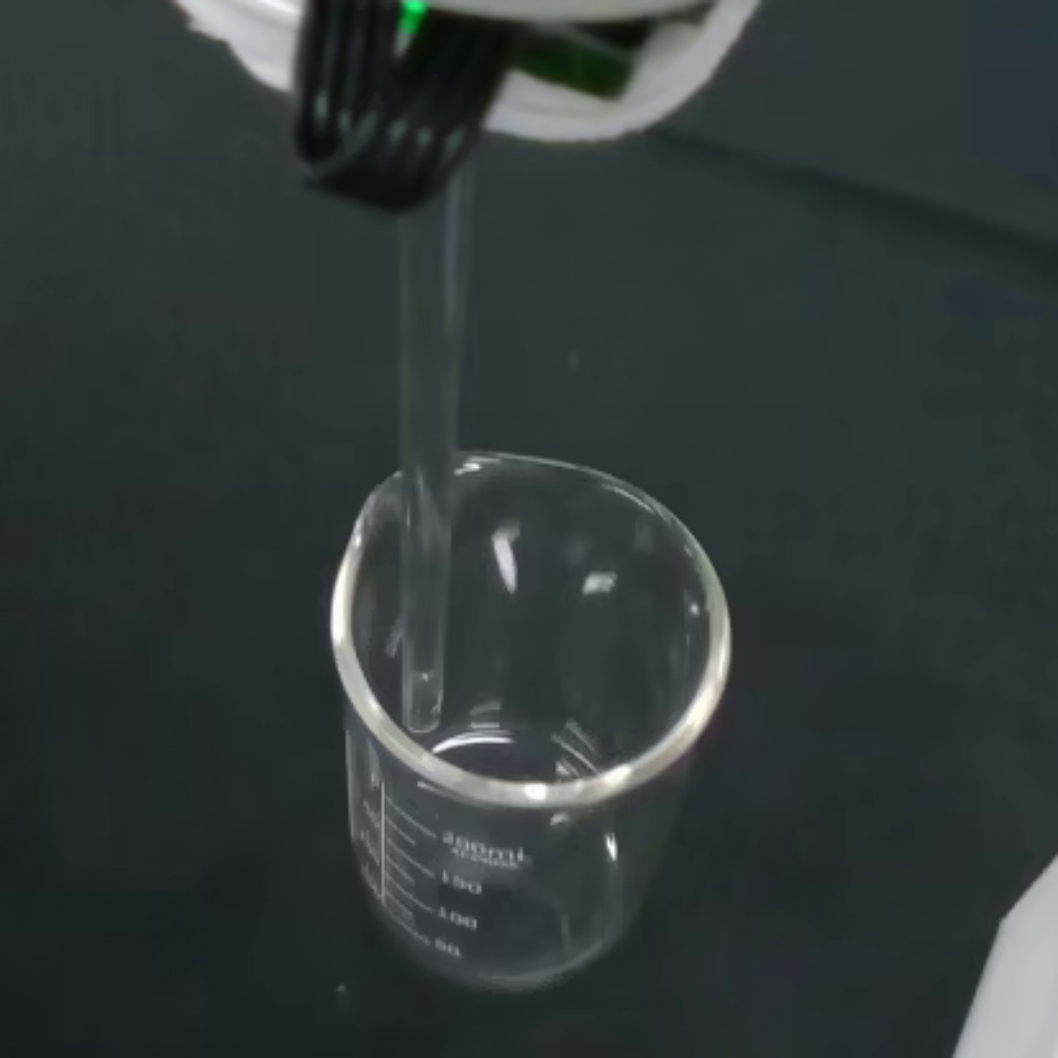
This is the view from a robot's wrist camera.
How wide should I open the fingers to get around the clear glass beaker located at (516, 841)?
Approx. 58 mm.
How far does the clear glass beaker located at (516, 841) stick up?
Approx. 97 mm.
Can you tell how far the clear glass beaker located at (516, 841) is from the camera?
Approx. 263 mm.
